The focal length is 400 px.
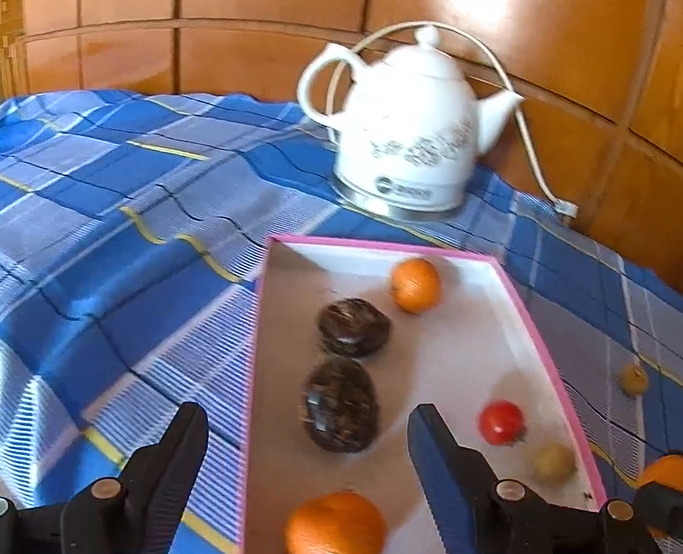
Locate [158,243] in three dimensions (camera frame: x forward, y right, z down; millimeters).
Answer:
(313, -154, -30)

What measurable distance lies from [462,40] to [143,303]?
49.7 cm

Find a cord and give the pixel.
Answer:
(524,124)

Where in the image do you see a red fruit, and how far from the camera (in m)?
(502, 422), 0.201 m

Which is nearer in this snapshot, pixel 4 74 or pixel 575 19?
pixel 575 19

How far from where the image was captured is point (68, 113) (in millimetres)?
548

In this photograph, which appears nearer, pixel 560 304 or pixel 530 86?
pixel 560 304

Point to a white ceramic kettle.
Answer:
(407, 130)

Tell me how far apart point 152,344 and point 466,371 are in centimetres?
20.5

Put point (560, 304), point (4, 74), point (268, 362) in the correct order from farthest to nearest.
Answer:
1. point (4, 74)
2. point (560, 304)
3. point (268, 362)

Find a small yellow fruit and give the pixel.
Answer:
[552,460]

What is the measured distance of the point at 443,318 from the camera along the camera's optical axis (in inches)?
11.48

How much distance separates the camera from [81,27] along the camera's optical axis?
69.3 cm

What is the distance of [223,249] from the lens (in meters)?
0.313

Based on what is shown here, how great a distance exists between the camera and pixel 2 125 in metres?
0.484

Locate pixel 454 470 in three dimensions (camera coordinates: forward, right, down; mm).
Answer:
(82, 27, 44)

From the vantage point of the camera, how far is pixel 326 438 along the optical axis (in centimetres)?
17.9

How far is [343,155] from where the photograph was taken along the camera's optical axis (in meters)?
0.414

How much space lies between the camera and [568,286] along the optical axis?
366mm

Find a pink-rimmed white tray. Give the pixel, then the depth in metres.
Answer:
(440, 254), 0.315 metres

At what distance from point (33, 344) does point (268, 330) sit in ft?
0.531

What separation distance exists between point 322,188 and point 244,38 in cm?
37.9
